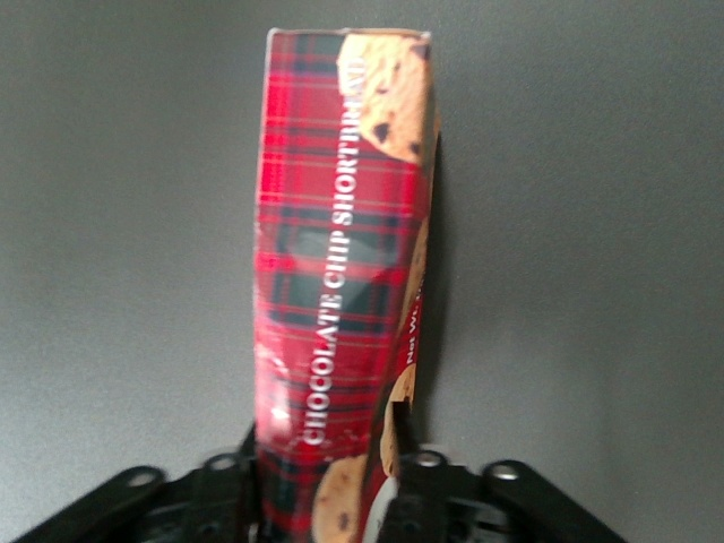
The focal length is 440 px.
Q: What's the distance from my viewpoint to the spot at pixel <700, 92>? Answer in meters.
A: About 0.169 meters
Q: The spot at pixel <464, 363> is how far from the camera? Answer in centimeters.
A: About 18.9 centimeters
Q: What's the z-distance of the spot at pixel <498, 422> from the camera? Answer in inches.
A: About 7.4 inches
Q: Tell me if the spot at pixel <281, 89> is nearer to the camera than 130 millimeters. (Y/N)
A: Y
